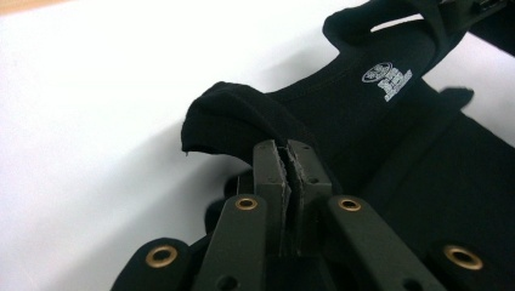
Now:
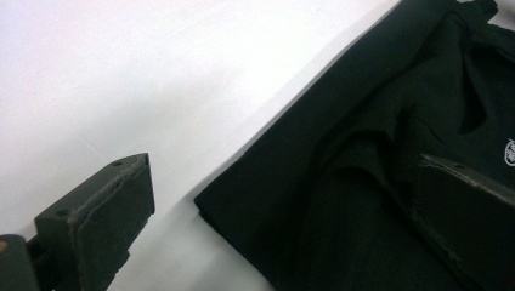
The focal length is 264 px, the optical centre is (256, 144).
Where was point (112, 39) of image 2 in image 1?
[80, 170]
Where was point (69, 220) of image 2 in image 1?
on the gripper
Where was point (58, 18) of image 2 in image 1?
[39, 152]
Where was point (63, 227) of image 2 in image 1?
on the gripper
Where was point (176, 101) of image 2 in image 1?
[124, 233]
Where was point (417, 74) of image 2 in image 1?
hidden
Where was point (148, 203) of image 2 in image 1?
on the gripper
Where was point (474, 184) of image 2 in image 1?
on the gripper
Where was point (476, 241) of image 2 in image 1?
on the gripper
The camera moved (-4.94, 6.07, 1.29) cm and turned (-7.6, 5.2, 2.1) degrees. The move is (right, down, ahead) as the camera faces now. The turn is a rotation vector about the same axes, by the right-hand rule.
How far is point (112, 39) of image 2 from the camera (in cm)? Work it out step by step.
Match in image 1: (80, 170)
Lens distortion: small
Without the rotation = (80, 170) rotated by (7.6, -5.2, -2.1) degrees = (45, 143)
Parallax in y = 143 − 39 = 104 px
Pixels from centre = 143 − 144 = -1 px
Depth = (focal length × move down − pixels from centre × move ahead) ÷ parallax = (264 × 6.07 − (-1) × 1.29) ÷ 104 = (1602.48 − (-1.29)) ÷ 104 = 1603.77 ÷ 104 = 15.4 cm
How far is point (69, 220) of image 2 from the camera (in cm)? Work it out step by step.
Match in image 1: it moves with the camera, so can't triangulate
Depth ≈ 5.3 cm
